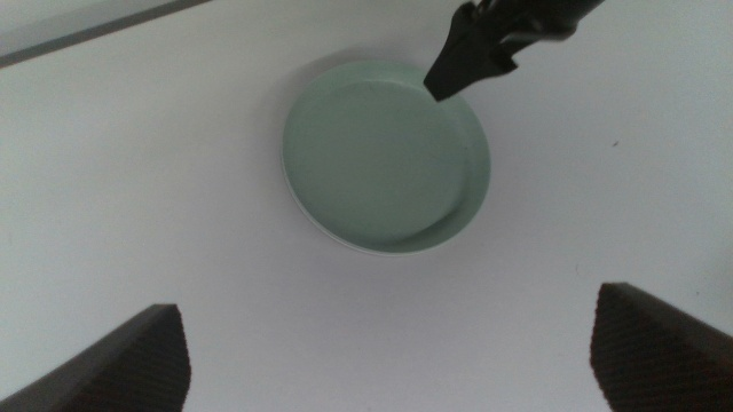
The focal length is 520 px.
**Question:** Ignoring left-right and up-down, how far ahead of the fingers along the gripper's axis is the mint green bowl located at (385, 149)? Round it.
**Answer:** 14 inches

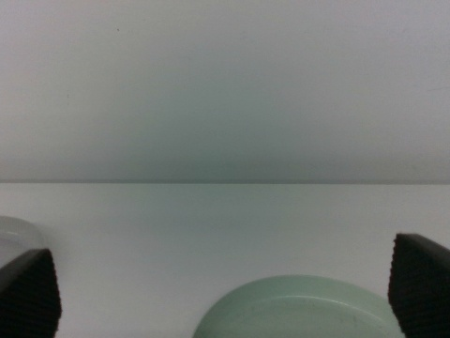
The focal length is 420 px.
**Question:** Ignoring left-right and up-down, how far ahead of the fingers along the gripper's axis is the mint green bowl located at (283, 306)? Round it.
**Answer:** 9 inches

